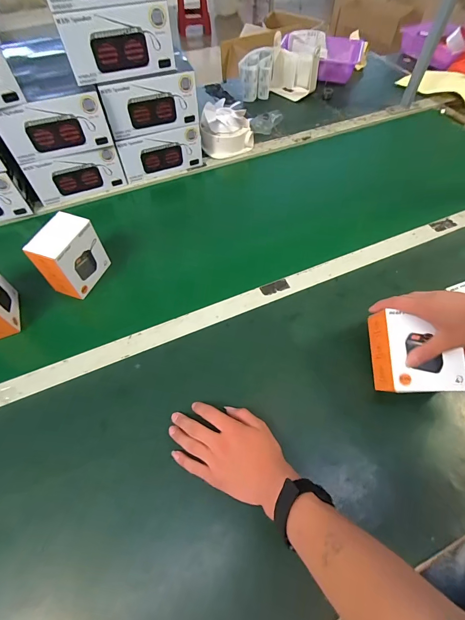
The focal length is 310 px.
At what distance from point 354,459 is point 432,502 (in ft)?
0.32

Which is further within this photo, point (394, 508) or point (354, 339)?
point (354, 339)

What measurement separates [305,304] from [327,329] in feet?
0.20

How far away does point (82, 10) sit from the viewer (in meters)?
0.51

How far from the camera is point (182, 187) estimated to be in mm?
788

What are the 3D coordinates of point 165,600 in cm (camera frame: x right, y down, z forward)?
(-7.3, 31.6, 33.6)

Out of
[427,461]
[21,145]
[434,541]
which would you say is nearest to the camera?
[434,541]

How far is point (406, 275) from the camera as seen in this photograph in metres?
0.58

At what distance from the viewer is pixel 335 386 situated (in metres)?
0.47

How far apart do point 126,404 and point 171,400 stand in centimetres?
6.6

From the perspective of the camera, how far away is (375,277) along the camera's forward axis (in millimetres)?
583

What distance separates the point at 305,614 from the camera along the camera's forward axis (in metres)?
0.33

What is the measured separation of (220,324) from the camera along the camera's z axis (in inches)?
20.92

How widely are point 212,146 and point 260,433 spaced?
69.5cm

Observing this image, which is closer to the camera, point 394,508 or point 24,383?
point 394,508

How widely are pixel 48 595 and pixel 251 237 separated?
0.76 metres

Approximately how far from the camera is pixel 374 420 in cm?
44.0

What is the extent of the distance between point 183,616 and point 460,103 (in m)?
1.31

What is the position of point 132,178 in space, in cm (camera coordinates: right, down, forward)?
(-23.8, -31.0, 73.2)

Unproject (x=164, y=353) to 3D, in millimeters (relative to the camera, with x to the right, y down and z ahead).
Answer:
(-110, 70, 500)

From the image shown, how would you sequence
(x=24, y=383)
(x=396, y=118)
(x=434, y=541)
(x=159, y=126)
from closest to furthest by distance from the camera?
(x=434, y=541)
(x=24, y=383)
(x=159, y=126)
(x=396, y=118)

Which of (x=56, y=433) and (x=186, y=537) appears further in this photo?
(x=56, y=433)

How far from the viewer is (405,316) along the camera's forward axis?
1.392 feet
